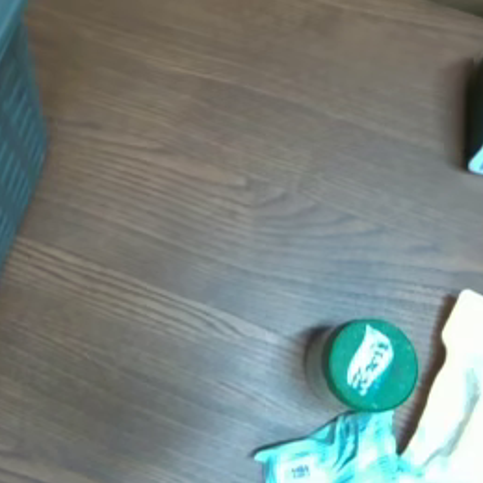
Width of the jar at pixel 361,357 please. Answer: 9 centimetres
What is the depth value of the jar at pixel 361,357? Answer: 43 centimetres
